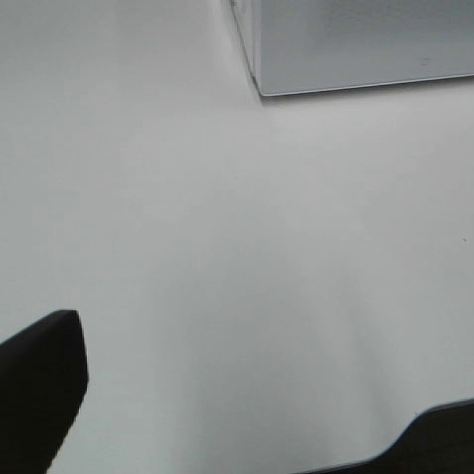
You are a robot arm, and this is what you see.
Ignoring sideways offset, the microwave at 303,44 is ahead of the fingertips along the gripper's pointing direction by 15.5 in.
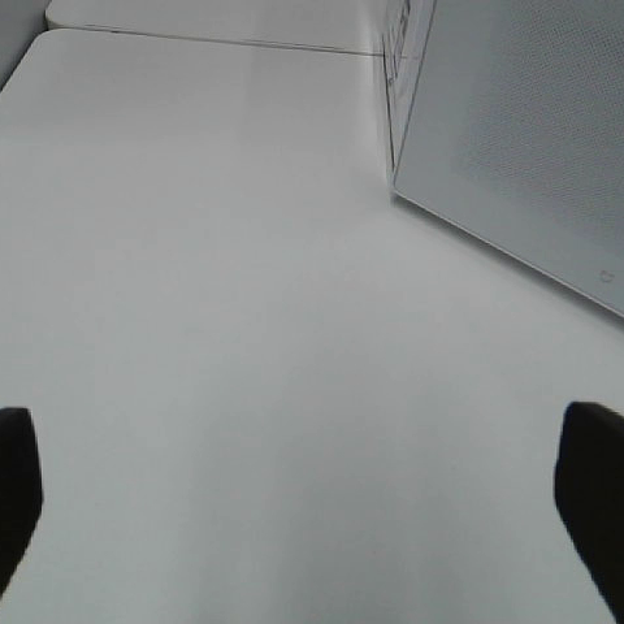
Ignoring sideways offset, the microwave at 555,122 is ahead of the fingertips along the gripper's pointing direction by 11.4 in.
